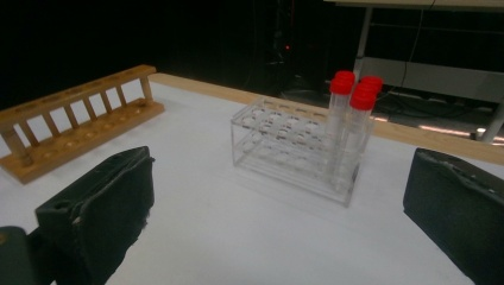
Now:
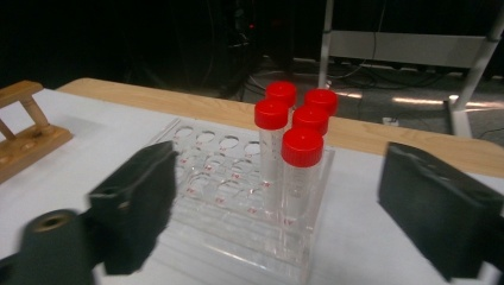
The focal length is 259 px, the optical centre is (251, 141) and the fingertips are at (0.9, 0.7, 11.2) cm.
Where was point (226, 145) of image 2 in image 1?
[291, 122]
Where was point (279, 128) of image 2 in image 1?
[346, 94]
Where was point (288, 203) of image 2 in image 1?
[347, 139]
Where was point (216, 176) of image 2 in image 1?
[286, 137]
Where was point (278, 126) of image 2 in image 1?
[345, 93]
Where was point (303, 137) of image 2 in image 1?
[364, 95]
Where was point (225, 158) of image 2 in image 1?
[291, 129]
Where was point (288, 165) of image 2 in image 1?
[352, 109]
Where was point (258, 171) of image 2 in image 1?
[315, 137]
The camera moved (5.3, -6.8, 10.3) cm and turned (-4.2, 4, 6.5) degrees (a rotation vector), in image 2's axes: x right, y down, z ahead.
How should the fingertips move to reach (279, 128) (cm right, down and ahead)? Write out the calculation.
Same point in image 1: (346, 94)
Lens distortion: small
Without the rotation = (346, 94) rotated by (4.2, -4, -6.5) degrees = (321, 66)
Disparity in y = 66 - 128 = -62 px
Pixels from centre = 66 - 141 = -75 px
Depth = (focal length * move down - pixels from centre * move ahead) / disparity = (259 * (-6.8) - (-75) * 10.3) / (-62) = (-1761.2 - (-772.5)) / (-62) = -988.7 / (-62) = 15.9 cm
Right of the camera = (x - centre x) * depth / focal length = (279 - 251) * 15.9 / 259 = 1.7 cm
Down from the camera = (y - centre y) * depth / focal length = (128 - 141) * 15.9 / 259 = -0.8 cm
Offset = (right, down, depth) - fingertips = (1.7, -0.8, 15.9) - (0.9, 0.7, 11.2) = (0.8, -1.5, 4.7) cm
Between the fingers? no
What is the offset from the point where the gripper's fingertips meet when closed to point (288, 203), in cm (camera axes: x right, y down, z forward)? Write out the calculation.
Same point in image 1: (347, 139)
Lens distortion: small
Without the rotation = (347, 139) rotated by (4.2, -4, -6.5) degrees = (325, 111)
Disparity in y = 111 - 203 = -92 px
Pixels from centre = 111 - 141 = -30 px
Depth = (focal length * move down - pixels from centre * move ahead) / disparity = (259 * (-6.8) - (-30) * 10.3) / (-92) = (-1761.2 - (-309)) / (-92) = -1452.2 / (-92) = 15.8 cm
Right of the camera = (x - centre x) * depth / focal length = (288 - 251) * 15.8 / 259 = 2.3 cm
Down from the camera = (y - centre y) * depth / focal length = (203 - 141) * 15.8 / 259 = 3.8 cm
Offset = (right, down, depth) - fingertips = (2.3, 3.8, 15.8) - (0.9, 0.7, 11.2) = (1.4, 3.1, 4.6) cm
Between the fingers? no
